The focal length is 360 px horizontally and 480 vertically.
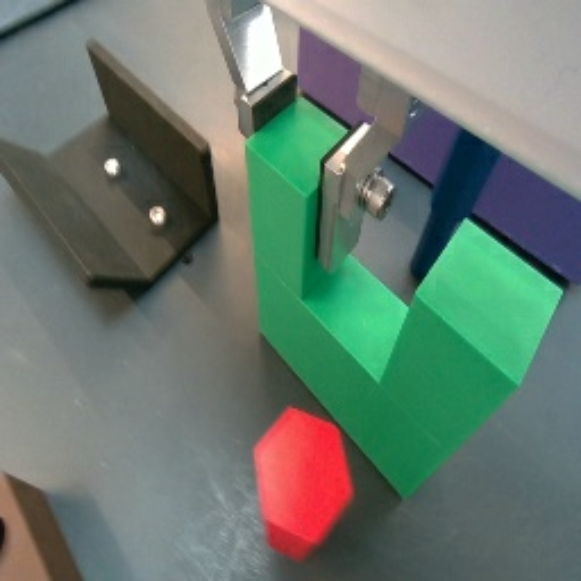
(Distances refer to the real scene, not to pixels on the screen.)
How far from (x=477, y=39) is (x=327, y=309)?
0.102 m

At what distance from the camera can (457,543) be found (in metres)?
0.164

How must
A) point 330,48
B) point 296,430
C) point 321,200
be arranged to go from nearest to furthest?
point 296,430 → point 321,200 → point 330,48

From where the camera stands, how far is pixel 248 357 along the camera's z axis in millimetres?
200

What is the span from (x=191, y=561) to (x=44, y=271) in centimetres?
16.1

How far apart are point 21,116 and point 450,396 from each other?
33.8cm

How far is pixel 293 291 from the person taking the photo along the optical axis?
0.154 meters

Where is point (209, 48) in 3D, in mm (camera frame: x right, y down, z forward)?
(-69, -168, 326)

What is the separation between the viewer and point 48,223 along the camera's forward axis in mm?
189

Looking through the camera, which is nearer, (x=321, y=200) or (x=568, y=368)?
(x=321, y=200)

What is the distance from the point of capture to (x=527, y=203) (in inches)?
8.45

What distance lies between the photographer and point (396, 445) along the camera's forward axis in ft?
0.505

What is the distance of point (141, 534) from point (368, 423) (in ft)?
0.366

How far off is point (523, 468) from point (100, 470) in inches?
8.35

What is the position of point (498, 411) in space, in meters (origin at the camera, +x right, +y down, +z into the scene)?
(0.116, 0.050, 0.190)

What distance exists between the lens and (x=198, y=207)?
0.775 feet

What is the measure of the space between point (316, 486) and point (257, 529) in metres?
0.102

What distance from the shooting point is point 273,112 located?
134 mm

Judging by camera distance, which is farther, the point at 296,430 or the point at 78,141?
the point at 78,141

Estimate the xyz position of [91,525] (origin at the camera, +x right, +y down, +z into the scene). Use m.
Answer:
(-0.089, 0.082, 0.163)

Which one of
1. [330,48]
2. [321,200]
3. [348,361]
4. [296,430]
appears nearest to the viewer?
[296,430]

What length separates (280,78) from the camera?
0.133 metres

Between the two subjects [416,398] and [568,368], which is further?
[568,368]
